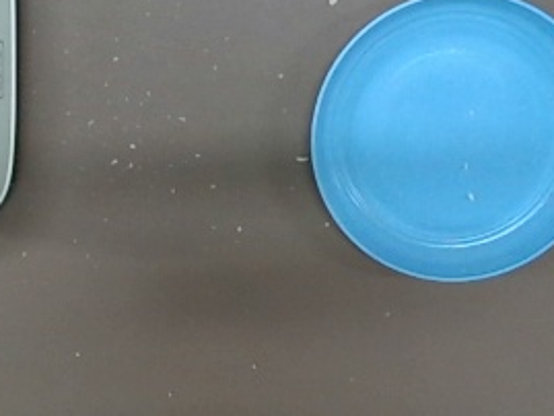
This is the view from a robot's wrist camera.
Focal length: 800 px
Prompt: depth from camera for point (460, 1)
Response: 20.2 inches from the camera.

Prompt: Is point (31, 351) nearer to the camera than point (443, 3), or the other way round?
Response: It looks like point (443, 3) is nearer.

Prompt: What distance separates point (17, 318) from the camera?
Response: It's about 23.5 inches away.

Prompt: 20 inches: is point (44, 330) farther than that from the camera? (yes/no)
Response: Yes

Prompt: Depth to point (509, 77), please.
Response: Roughly 21.1 inches.

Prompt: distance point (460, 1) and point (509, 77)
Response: They're about 2.5 inches apart.

